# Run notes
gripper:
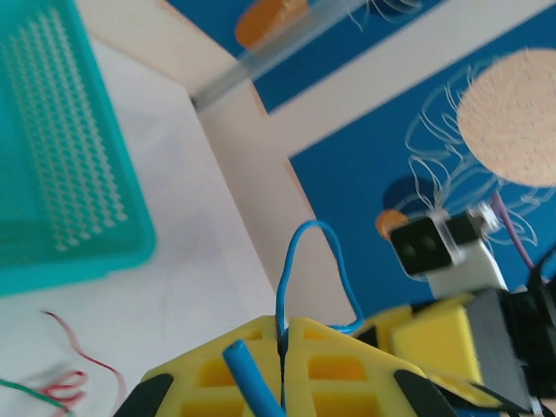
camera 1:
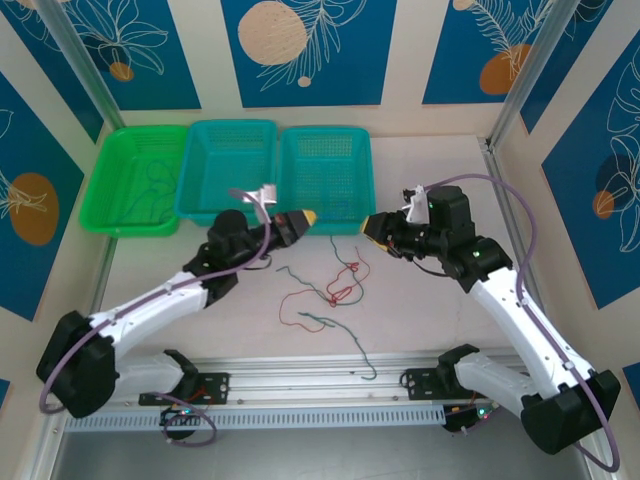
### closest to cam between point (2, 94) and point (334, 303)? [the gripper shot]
Point (2, 94).

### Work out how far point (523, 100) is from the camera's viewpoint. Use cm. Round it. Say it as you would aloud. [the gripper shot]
Fifty-nine centimetres.

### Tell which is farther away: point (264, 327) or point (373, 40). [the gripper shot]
Point (373, 40).

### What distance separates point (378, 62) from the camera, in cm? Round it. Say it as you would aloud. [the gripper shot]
Sixty-nine centimetres.

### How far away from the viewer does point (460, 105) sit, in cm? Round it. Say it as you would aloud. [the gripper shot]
Sixty-three centimetres.

